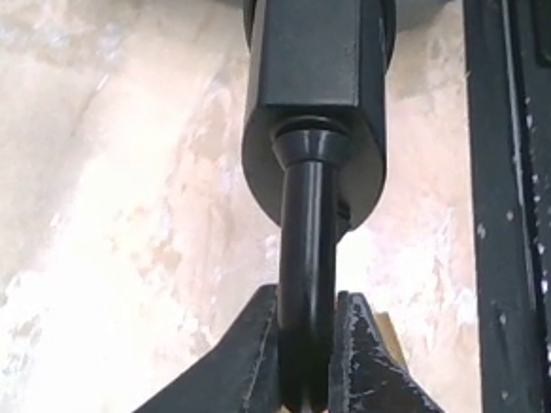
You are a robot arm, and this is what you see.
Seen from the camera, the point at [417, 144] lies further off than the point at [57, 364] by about 8.5 centimeters.
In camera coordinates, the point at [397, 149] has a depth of 44.7 centimeters.
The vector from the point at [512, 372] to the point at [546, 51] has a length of 22.2 centimeters.
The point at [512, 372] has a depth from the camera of 40.5 centimeters.
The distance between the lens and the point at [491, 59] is 49.2 centimeters.
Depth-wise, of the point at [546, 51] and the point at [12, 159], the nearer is the point at [12, 159].
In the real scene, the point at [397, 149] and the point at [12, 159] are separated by 21.8 centimeters, point to point.
